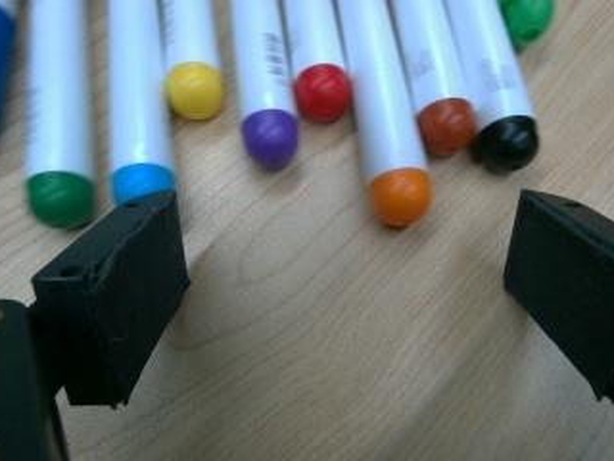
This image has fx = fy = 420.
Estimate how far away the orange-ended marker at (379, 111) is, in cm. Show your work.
True size ≈ 1.4 cm
Endpoints: (355, 116), (410, 105)
Size in the image = √((410 − 355)² + (116 − 105)²) = 56 px
Depth = focal length × true size / size in the image = 420 × 1.4 / 56 = 10.5 cm
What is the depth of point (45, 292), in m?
0.059
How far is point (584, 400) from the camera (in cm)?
9.0
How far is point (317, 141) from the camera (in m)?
0.117
